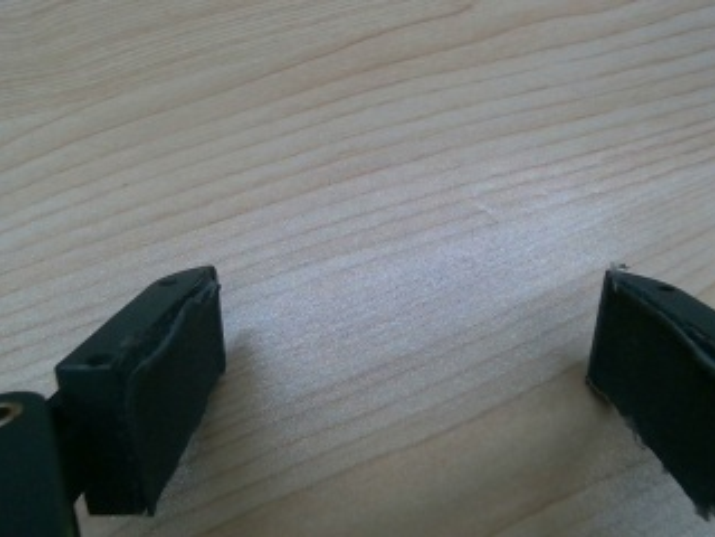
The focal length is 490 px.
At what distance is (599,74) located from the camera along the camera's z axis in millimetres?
147

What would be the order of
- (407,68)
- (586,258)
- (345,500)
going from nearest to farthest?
(345,500) → (586,258) → (407,68)

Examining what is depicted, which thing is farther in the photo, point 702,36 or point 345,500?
point 702,36

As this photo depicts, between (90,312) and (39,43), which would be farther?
(39,43)

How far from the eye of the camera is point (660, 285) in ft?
0.268

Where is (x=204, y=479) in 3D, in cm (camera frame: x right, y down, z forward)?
(-3.1, 4.2, 9.7)

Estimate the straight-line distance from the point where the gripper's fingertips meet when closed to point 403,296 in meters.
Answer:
0.002

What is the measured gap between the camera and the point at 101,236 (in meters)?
0.120

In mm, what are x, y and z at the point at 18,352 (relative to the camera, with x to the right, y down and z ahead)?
(-75, 19, 107)

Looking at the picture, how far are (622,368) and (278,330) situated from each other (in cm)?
6.9

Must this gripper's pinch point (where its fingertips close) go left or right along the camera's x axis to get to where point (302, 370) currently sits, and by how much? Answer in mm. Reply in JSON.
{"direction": "left", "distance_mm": 23}

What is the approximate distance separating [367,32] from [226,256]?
0.089 metres

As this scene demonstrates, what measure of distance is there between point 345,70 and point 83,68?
3.15 inches

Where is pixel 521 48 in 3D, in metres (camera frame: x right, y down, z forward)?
(0.052, -0.070, 0.152)

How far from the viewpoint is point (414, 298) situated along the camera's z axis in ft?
0.374

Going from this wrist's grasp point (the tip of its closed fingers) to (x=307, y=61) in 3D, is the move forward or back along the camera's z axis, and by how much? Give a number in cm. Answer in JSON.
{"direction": "forward", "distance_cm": 3.6}

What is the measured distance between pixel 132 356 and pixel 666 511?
10.3cm

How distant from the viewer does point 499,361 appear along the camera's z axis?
108 millimetres

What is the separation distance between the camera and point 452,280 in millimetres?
116

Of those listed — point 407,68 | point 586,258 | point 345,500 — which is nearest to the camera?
point 345,500

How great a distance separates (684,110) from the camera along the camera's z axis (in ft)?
0.461

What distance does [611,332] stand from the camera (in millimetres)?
85

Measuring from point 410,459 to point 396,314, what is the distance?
0.032 meters

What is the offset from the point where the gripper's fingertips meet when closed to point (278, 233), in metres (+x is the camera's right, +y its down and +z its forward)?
(-0.031, -0.015, 0.009)

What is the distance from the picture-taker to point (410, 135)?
0.136m

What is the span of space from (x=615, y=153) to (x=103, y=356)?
0.133m

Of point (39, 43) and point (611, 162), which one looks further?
point (39, 43)
